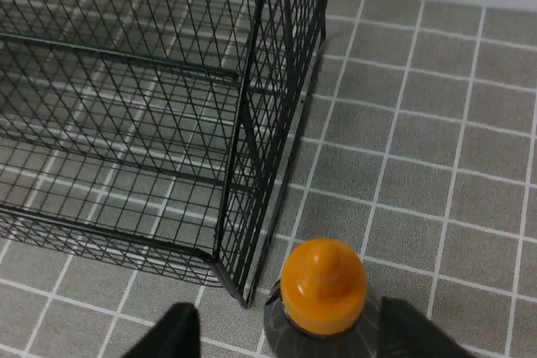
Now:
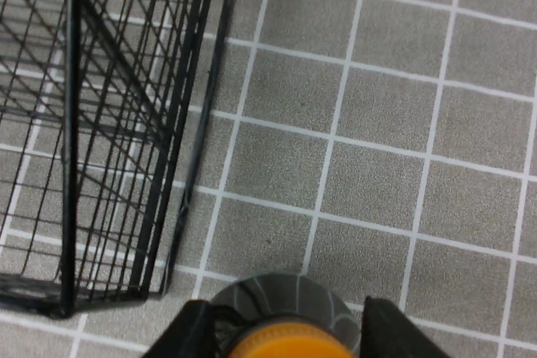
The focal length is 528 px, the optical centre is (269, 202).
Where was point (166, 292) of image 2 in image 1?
[250, 305]
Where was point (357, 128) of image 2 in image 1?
[393, 199]
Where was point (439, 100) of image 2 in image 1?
[453, 182]
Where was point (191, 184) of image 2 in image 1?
[271, 232]
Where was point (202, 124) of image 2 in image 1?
[281, 192]
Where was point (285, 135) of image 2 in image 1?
[340, 201]
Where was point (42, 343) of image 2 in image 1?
hidden
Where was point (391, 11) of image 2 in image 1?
[417, 122]
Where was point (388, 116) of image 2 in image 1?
[415, 191]
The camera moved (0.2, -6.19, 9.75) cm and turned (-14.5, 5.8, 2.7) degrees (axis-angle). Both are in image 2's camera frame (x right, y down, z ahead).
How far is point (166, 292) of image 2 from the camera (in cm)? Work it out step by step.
In image 1: (250, 305)
Lens distortion: small
With the camera's turn undone = (250, 305) rotated by (14.5, -5.8, -2.7) degrees = (198, 172)
Shift in y = 172 - 292 = -120 px
Pixels from centre = 172 - 202 = -30 px
Depth = (focal length * move down - pixels from centre * move ahead) / shift = (528 * (-6.19) - (-30) * 9.75) / (-120) = (-3268.32 - (-292.5)) / (-120) = -2975.82 / (-120) = 24.8 cm
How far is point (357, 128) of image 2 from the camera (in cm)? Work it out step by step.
In image 1: (393, 199)
Lens distortion: small
With the camera's turn undone = (393, 199) rotated by (14.5, -5.8, -2.7) degrees = (337, 59)
Shift in y = 59 - 128 = -69 px
Pixels from centre = 59 - 202 = -143 px
Depth = (focal length * move down - pixels from centre * move ahead) / shift = (528 * (-6.19) - (-143) * 9.75) / (-69) = (-3268.32 - (-1394.25)) / (-69) = -1874.07 / (-69) = 27.2 cm
